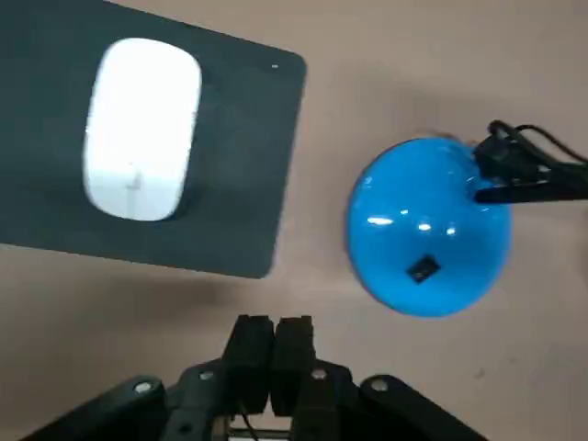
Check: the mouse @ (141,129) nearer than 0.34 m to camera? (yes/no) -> yes
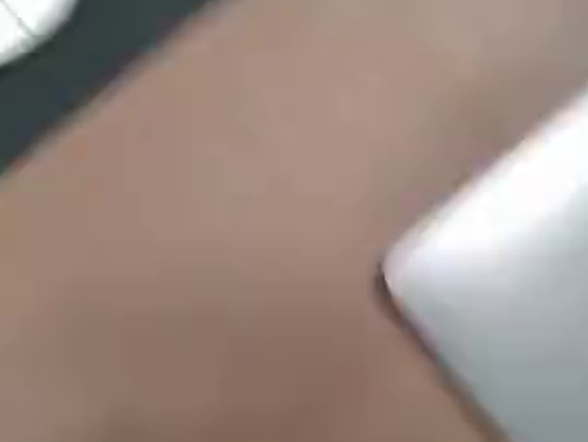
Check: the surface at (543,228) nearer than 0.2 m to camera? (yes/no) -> no
